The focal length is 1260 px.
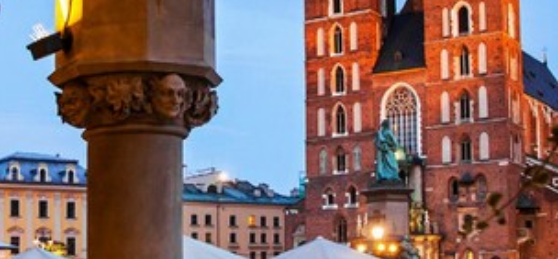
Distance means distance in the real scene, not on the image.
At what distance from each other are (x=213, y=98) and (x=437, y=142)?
68.3 m

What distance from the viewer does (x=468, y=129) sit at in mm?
74123

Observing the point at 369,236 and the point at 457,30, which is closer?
the point at 369,236

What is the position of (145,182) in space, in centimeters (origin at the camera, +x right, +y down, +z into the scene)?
(-78, 31, 742)

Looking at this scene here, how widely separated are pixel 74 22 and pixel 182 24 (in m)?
0.68

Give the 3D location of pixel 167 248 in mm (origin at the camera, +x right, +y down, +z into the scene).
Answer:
(-657, 706, 7462)

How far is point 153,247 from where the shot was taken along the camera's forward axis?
291 inches

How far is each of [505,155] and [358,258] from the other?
5441 centimetres

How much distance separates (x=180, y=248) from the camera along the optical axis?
25.2ft

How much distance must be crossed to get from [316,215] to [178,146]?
7224 cm

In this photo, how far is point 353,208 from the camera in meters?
77.9

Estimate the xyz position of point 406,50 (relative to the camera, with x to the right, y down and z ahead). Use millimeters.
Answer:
(7929, -4913, 78842)

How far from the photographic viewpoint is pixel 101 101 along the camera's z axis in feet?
24.5

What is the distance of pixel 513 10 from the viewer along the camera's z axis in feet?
247

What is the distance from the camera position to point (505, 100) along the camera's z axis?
72922mm

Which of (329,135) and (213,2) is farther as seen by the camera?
(329,135)

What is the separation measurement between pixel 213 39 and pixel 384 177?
151 feet

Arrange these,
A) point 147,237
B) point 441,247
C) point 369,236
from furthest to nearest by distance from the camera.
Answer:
point 441,247 > point 369,236 > point 147,237

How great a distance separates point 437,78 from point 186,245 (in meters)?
58.4

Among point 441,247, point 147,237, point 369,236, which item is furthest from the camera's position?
point 441,247

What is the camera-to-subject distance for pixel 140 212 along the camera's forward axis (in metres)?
7.39

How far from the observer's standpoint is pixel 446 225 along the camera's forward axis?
244 feet

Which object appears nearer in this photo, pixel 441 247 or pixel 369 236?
pixel 369 236
